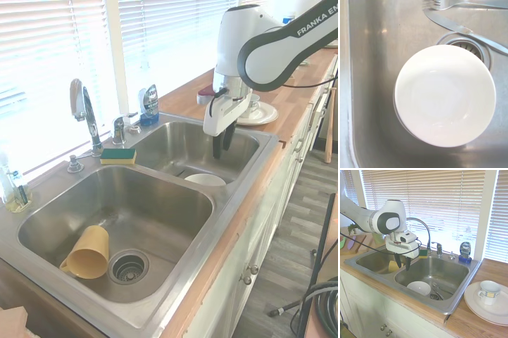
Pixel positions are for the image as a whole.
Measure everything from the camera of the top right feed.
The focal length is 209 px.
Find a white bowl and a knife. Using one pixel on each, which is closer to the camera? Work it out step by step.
White bowl: at (444, 95), depth ≈ 33.9 cm
Knife: at (461, 29), depth ≈ 41.7 cm
Comparison: 33.9 < 41.7
Closer: white bowl
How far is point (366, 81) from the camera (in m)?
0.314
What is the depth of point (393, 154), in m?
0.381
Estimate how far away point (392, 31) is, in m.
0.413
